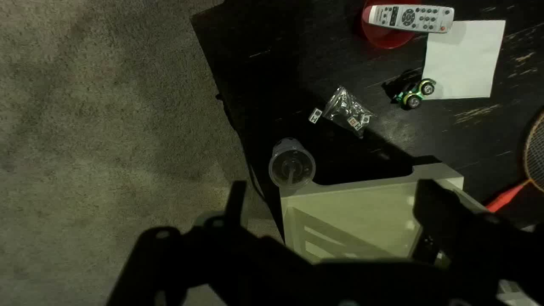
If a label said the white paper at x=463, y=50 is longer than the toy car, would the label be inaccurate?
no
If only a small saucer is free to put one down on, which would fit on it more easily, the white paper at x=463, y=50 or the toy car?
the toy car
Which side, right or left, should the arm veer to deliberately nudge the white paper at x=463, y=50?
right
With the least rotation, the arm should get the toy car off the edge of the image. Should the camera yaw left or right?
left
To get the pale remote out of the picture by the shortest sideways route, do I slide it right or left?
right
